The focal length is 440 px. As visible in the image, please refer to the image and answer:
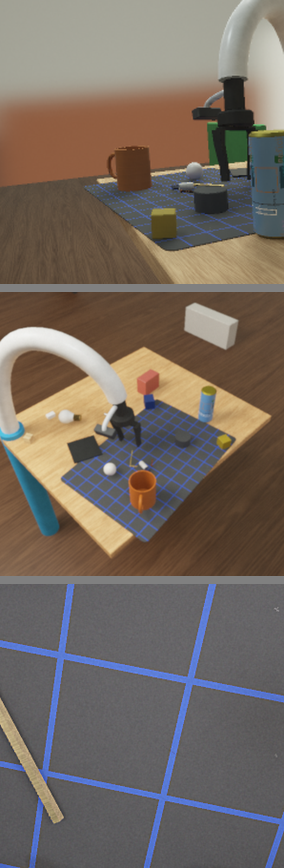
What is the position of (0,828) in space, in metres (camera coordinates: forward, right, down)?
(0.160, -0.052, 0.038)

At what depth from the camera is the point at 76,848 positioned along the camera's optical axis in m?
0.161

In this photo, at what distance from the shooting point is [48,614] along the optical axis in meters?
0.135

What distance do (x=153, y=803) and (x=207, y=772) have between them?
0.021 metres

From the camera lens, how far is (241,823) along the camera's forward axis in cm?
15.4

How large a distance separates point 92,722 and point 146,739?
0.019m

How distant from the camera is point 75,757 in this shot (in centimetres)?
14.9

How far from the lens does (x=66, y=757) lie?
0.150 meters

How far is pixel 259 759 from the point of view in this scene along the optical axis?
0.481 feet

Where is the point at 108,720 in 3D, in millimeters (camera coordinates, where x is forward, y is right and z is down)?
(145, -11, -2)

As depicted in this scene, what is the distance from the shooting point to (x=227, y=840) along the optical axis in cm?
15.6

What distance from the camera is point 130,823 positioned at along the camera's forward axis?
0.156 metres

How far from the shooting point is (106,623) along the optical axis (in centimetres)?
13.5

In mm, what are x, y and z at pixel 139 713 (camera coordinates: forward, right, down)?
(143, -1, -4)
